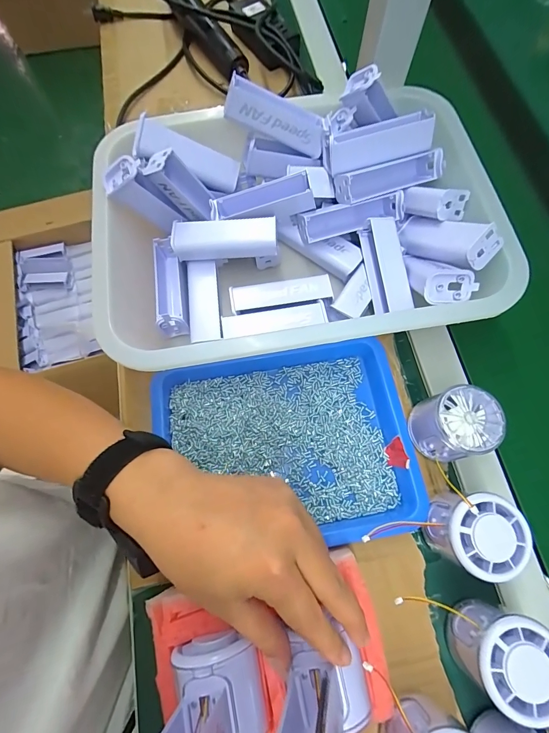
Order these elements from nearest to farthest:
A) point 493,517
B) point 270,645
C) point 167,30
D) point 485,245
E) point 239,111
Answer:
1. point 270,645
2. point 493,517
3. point 485,245
4. point 239,111
5. point 167,30

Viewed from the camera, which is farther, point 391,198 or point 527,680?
point 391,198

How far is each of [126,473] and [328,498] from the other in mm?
170

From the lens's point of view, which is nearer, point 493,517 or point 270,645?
point 270,645

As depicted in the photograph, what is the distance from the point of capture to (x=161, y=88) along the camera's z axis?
0.49 meters

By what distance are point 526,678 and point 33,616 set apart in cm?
33.7

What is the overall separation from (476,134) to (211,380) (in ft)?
2.88

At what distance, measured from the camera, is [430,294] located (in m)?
0.29

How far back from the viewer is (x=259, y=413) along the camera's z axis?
329mm

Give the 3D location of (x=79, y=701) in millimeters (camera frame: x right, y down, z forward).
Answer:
(-147, 253, 266)

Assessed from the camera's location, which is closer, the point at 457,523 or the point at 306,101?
the point at 457,523

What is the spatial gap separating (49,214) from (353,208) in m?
0.84

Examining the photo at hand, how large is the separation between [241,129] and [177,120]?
0.07m

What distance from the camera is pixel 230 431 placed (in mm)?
321

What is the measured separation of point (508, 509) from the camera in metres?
0.26

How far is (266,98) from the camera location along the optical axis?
1.047 ft

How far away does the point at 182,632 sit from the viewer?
240mm

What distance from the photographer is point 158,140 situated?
329mm

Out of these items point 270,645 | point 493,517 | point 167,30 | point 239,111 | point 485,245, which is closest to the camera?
point 270,645

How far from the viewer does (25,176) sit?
1683 millimetres

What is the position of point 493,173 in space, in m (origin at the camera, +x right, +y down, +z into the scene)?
(0.498, -0.439, 0.801)

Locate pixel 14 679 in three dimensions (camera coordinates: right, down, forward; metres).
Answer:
(-0.170, 0.205, 0.231)

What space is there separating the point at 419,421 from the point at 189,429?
208 millimetres
